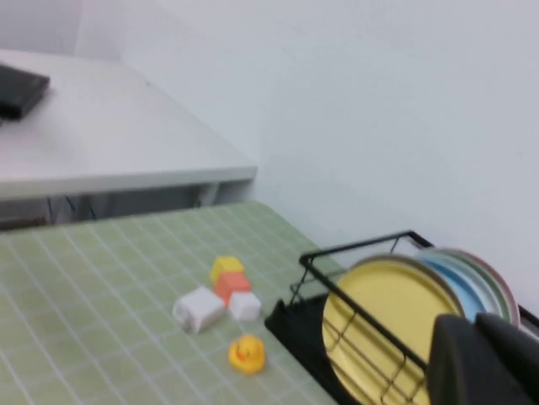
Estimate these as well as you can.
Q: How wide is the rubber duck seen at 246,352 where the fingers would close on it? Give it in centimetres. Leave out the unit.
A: 4.3
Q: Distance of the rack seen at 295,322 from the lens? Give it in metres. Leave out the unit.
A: 0.692
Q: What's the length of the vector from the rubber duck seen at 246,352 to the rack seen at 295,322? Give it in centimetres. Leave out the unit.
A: 10.0
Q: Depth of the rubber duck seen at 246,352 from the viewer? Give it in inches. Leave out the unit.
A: 24.3
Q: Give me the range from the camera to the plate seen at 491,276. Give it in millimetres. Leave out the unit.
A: 610
